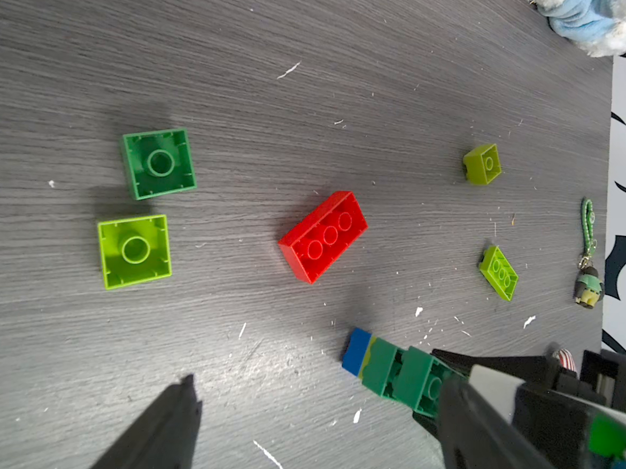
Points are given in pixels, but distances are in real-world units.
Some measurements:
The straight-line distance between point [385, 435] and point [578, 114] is 53.2 cm.
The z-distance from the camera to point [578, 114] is 54.8 cm.
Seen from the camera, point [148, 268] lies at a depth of 19.5 cm.
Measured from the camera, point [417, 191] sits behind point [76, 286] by 15.1 cm.
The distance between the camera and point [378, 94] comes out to 30.1 cm.
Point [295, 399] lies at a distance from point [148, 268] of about 14.9 cm.
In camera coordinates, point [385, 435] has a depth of 34.2 cm.
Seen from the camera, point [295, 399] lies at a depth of 27.9 cm.
